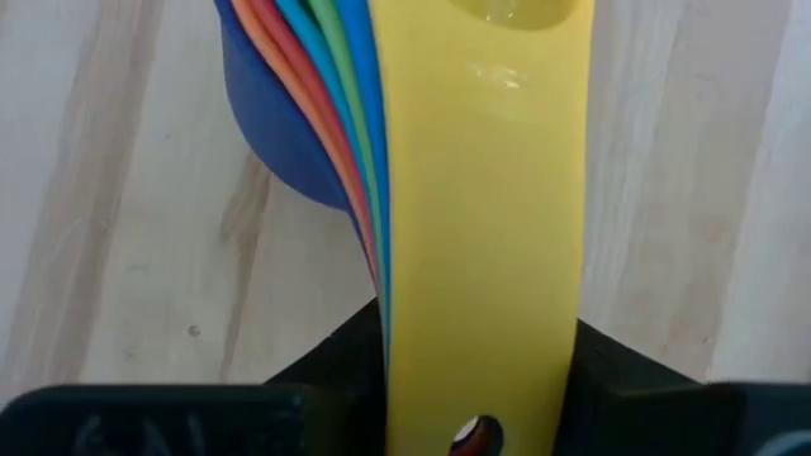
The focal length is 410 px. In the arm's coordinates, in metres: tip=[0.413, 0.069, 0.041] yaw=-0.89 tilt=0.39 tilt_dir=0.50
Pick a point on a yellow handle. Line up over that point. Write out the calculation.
Yellow handle: pixel (482, 291)
Spot straight below the gripper: (446, 301)
Offset right in the image ≈ -0.004 m
Offset up in the image ≈ 0.008 m
Image right, in the arm's axes = (cos(yaw), sin(yaw)) = (cos(-0.89), sin(-0.89)) = (0.629, -0.777)
Image up, in the arm's axes = (-sin(yaw), cos(yaw)) = (0.777, 0.629)
Move = offset right × image right + offset up × image up = -0.004 × (0.629, -0.777) + 0.008 × (0.777, 0.629) = (0.004, 0.008) m
Target = tip + move = (0.413, 0.069) + (0.004, 0.008) = (0.417, 0.077) m
Length of the move = √(0.004² + 0.008²) = 0.009 m
Already lined up (within 0.02 m)? 0.009 < 0.02, so yes
